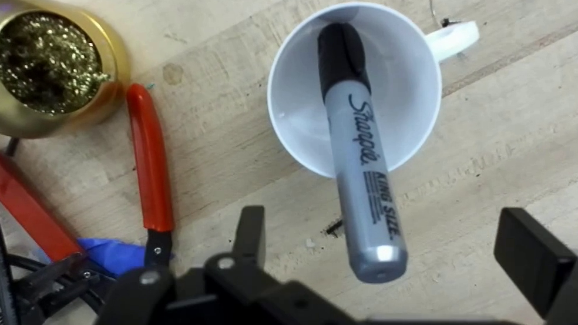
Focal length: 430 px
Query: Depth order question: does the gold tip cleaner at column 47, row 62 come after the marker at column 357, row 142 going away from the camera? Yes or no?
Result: yes
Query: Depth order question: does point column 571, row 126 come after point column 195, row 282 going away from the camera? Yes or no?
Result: yes
